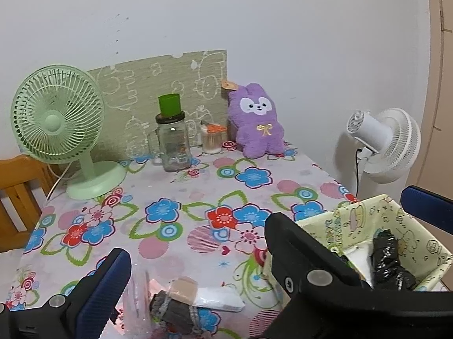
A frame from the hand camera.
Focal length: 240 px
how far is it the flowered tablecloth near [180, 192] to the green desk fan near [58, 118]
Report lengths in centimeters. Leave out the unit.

30.2

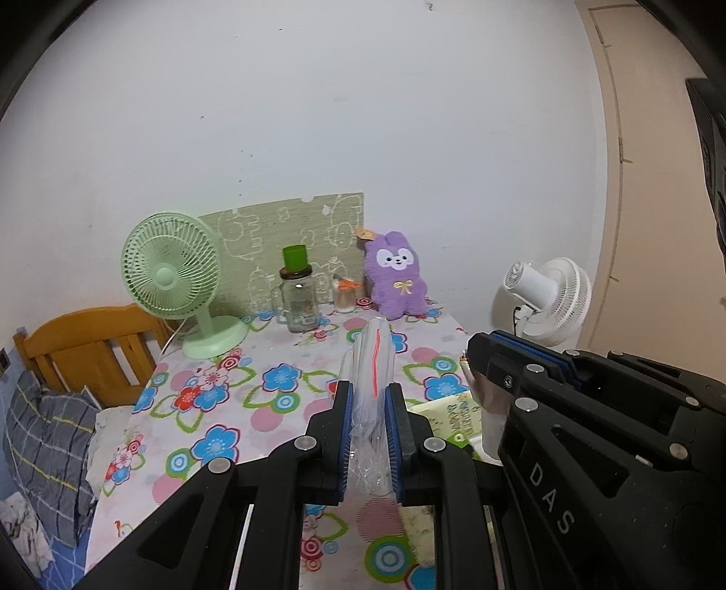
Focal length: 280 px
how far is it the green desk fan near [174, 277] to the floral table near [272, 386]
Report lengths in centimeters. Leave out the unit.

26.4

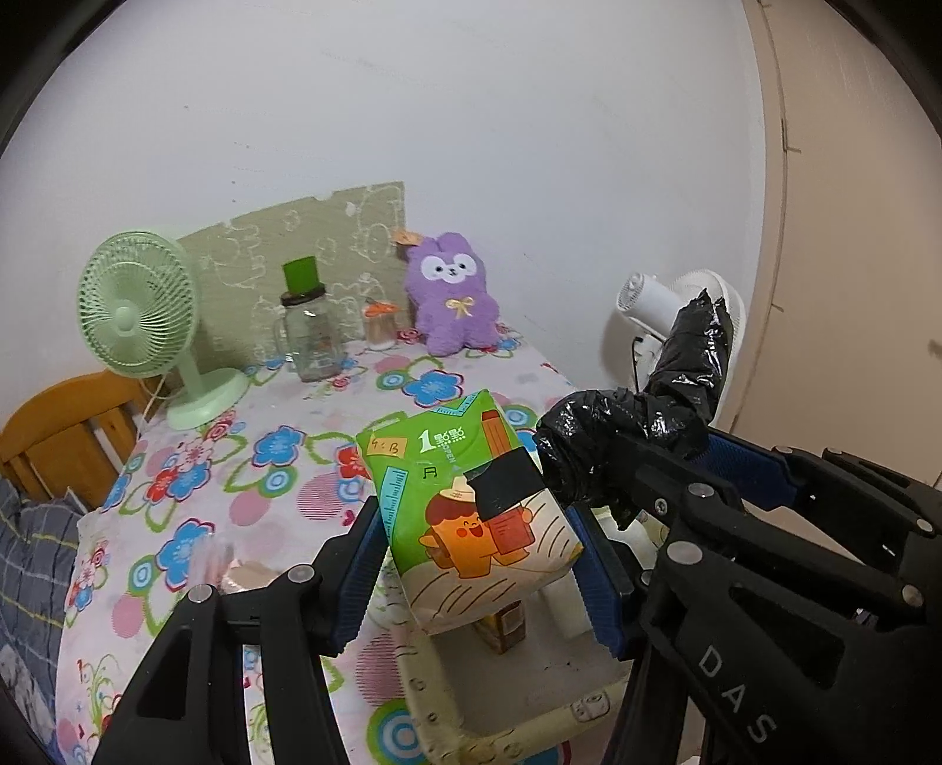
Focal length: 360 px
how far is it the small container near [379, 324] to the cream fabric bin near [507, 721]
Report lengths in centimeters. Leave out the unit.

55.7

